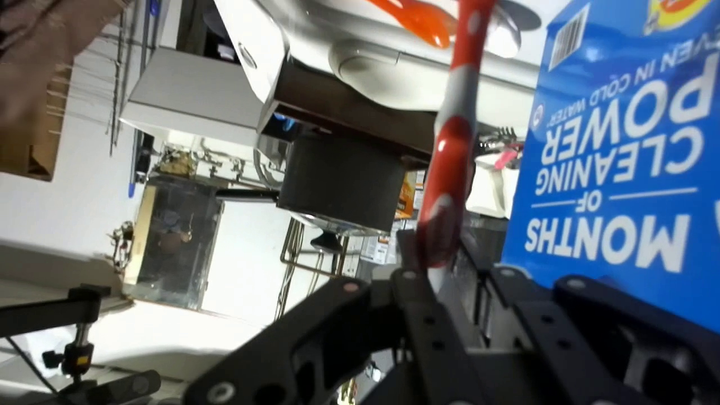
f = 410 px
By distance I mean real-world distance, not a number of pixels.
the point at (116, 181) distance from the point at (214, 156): 2.2 feet.
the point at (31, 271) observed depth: 7.8 feet.
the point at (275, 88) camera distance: 1.7 feet.
